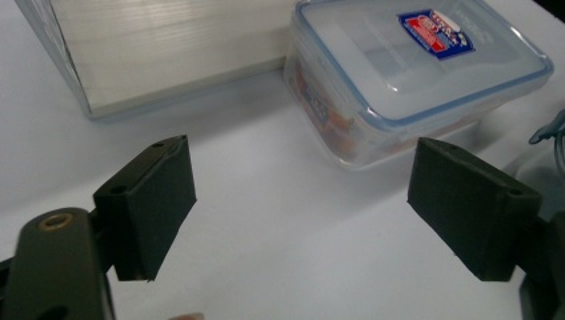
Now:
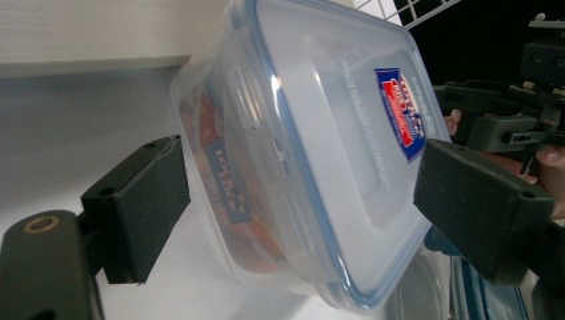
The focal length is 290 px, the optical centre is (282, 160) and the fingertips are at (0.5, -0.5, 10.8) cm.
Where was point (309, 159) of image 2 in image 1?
[341, 64]
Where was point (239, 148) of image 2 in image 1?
[313, 80]
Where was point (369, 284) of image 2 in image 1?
[395, 117]
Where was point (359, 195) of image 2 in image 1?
[382, 77]
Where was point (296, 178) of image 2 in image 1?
[335, 74]
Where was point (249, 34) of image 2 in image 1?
[298, 21]
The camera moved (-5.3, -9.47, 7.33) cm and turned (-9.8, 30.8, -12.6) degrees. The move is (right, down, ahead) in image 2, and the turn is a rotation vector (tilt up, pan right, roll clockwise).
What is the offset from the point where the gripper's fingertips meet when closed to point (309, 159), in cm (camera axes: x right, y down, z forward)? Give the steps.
Same point in image 1: (341, 64)
Lens distortion: small
Without the rotation = (341, 64) rotated by (9.8, -30.8, 12.6) degrees = (208, 1)
Disparity in y = 1 - 159 = -158 px
Pixels from centre = 1 - 160 = -159 px
Depth = (focal length × move down - pixels from centre × move ahead) / disparity = (290 × (-9.47) - (-159) × 7.33) / (-158) = (-2746.3 - (-1165.47)) / (-158) = -1580.83 / (-158) = 10.0 cm
Right of the camera = (x - centre x) × depth / focal length = (309 - 282) × 10.0 / 290 = 0.9 cm
Down from the camera = (y - centre y) × depth / focal length = (159 - 160) × 10.0 / 290 = 0.0 cm
From the fingertips = (right, down, depth) - fingertips = (0.9, 0.0, 10.0) - (0.5, -0.5, 10.8) = (0.4, 0.5, -0.8) cm
Is that point where the fingertips would close? yes
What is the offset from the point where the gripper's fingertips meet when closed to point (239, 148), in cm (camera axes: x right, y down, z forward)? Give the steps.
Same point in image 1: (313, 80)
Lens distortion: small
Without the rotation = (313, 80) rotated by (9.8, -30.8, 12.6) degrees = (173, 5)
Disparity in y = 5 - 148 = -143 px
Pixels from centre = 5 - 160 = -155 px
Depth = (focal length × move down - pixels from centre × move ahead) / disparity = (290 × (-9.47) - (-155) × 7.33) / (-143) = (-2746.3 - (-1136.15)) / (-143) = -1610.15 / (-143) = 11.3 cm
Right of the camera = (x - centre x) × depth / focal length = (239 - 282) × 11.3 / 290 = -1.7 cm
Down from the camera = (y - centre y) × depth / focal length = (148 - 160) × 11.3 / 290 = -0.5 cm
From the fingertips = (right, down, depth) - fingertips = (-1.7, -0.5, 11.3) - (0.5, -0.5, 10.8) = (-2.2, 0.0, 0.5) cm
Is that point where the fingertips would close? maybe
